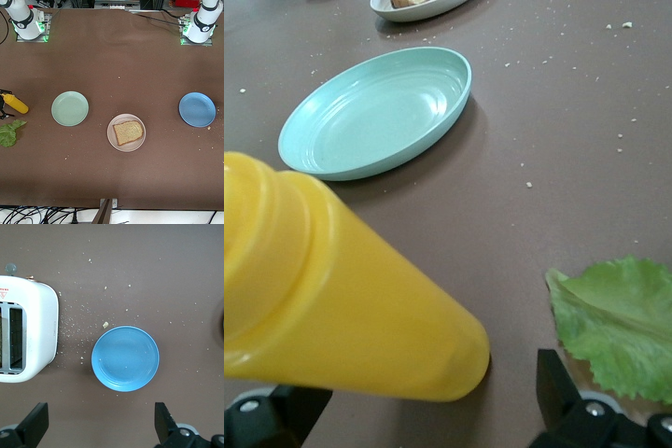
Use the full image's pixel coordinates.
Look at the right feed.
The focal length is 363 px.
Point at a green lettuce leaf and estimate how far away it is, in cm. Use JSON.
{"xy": [665, 335], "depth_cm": 16.3}
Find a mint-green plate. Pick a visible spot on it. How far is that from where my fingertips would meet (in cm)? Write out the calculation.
Where the fingertips would meet: at (438, 357), depth ≈ 16.4 cm
Mint-green plate: at (380, 113), depth ≈ 37.6 cm
Forward = object depth - fingertip depth = 37.6 - 16.4 = 21.2 cm
Right of the fingertips ≈ -7.4 cm
Down from the fingertips ≈ -17.7 cm
Total distance = √(forward² + right² + down²) = √(21.2² + (-7.4)² + (-17.7)²) = 28.6 cm
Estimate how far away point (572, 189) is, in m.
0.24
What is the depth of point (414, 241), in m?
0.26
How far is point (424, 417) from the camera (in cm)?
17.9
